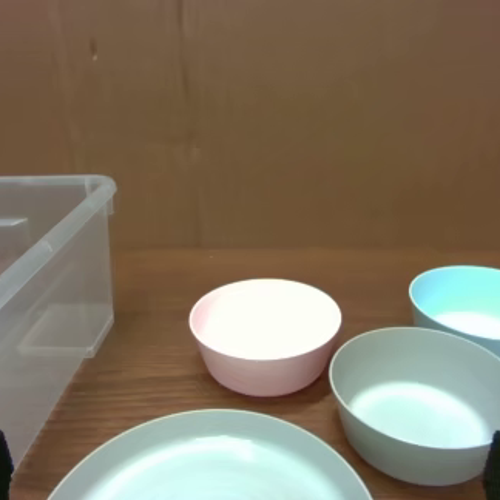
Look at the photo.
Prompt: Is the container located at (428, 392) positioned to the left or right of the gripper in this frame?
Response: Pretty sure it's right.

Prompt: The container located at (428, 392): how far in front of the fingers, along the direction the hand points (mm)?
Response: Approx. 232 mm.

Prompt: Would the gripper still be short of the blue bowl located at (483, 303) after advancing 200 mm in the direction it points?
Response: Yes

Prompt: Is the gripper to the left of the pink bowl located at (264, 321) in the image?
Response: Yes

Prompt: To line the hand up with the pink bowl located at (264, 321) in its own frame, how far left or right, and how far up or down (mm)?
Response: It's 19 mm right and 152 mm down in the gripper's frame.

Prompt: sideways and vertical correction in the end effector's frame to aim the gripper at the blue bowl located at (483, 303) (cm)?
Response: To line the gripper up with the blue bowl located at (483, 303) in its own frame, it should move 22 cm right and 14 cm down.

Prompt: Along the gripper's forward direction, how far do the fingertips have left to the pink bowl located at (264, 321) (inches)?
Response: The pink bowl located at (264, 321): 13 in.

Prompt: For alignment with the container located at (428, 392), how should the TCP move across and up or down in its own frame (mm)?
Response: The alignment correction needed for the container located at (428, 392) in the gripper frame is 138 mm right and 163 mm down.

